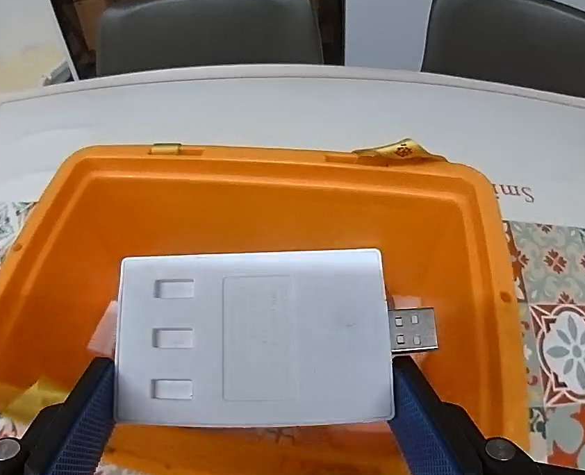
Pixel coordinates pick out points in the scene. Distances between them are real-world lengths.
Operator: Compute the norm of the vector from pixel (324, 303) to pixel (431, 259).
Robot: Straight line: 21.5 centimeters.
Operator: Pixel (106, 16) and pixel (436, 246): distance?
Robot: Best guess: 64.5 centimeters.
Operator: Is pixel (61, 357) further back in the scene than pixel (561, 12)? True or false?
Robot: false
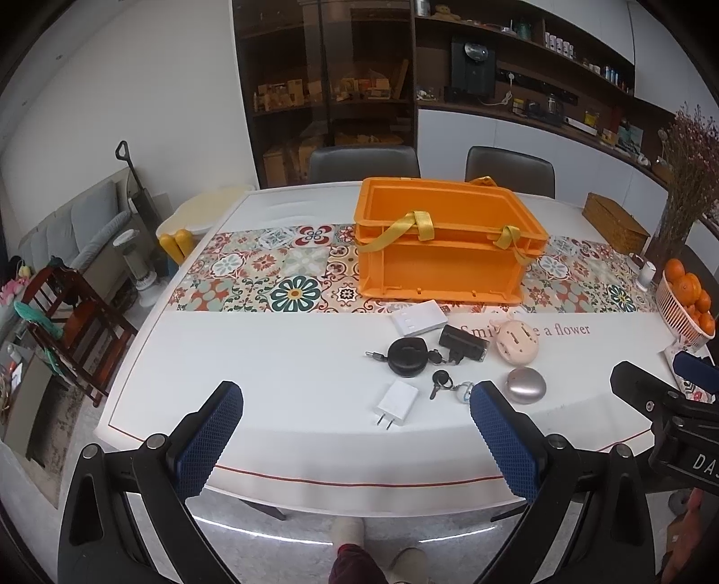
Operator: Compute the norm of the vector from pixel (401, 192) to pixel (503, 186).
Robot: Straight line: 60.3 centimeters.
Operator: Pixel (286, 492) and pixel (316, 480): distance?
Robot: Best guess: 3.9 centimeters.
Operator: Is pixel (401, 192) further back in the scene than pixel (503, 186)? True or false?
Robot: false
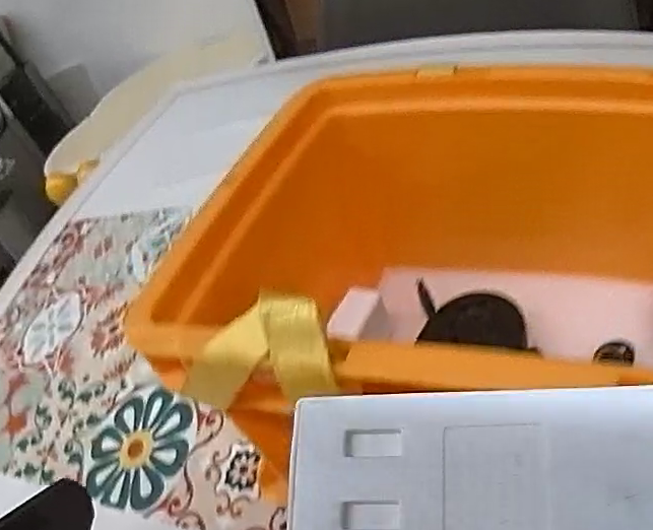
Operator: Compute the norm of the vector from pixel (155, 260) to pixel (339, 97).
Robot: Straight line: 28.0 centimeters.
Operator: Pixel (61, 470) and pixel (38, 436): distance?
Robot: Best guess: 5.3 centimeters.
Operator: Is pixel (245, 468) further back in the scene than pixel (61, 470)? True or false?
Robot: false
